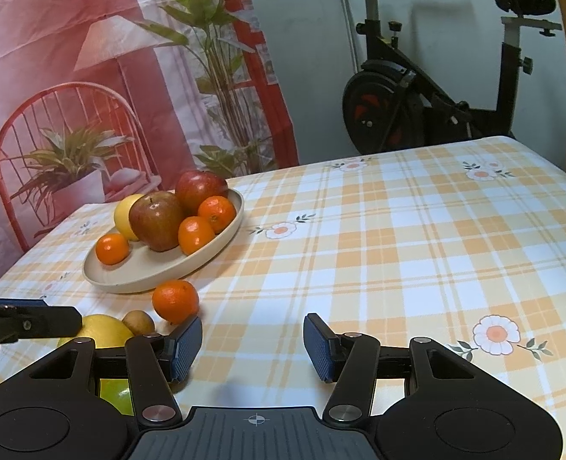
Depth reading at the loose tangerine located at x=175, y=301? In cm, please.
Depth: 21 centimetres.
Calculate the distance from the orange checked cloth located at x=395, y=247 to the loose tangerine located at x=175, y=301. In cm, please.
Best guess: 17 centimetres.
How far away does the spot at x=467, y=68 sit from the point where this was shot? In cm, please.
It's roughly 102 centimetres from the lens.
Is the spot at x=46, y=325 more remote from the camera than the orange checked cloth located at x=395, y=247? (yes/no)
No.
